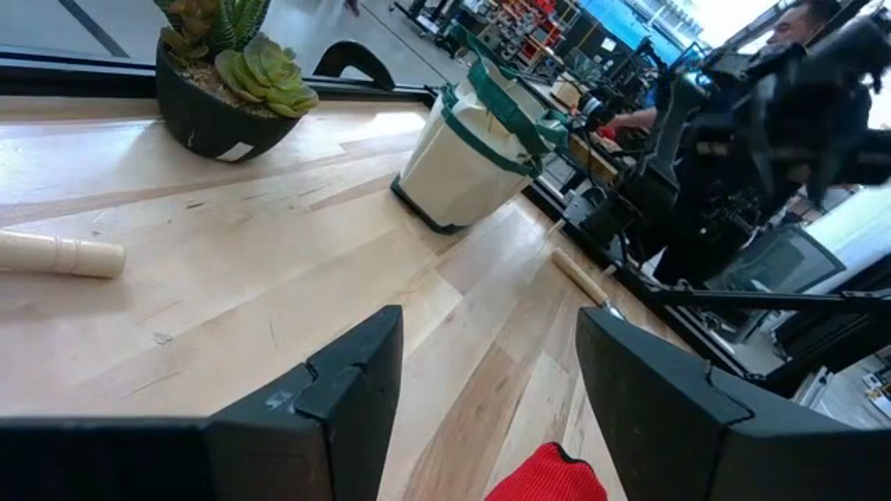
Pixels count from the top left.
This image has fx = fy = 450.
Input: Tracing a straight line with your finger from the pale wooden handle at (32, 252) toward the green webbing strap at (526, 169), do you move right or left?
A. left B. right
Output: B
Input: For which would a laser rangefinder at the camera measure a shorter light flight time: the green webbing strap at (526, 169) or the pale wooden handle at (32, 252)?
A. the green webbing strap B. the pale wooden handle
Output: B
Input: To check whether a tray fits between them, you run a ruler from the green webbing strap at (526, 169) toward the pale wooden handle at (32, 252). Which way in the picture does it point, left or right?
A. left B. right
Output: A
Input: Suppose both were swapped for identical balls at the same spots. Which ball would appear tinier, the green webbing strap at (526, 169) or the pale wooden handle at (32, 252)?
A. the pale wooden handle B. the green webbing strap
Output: B
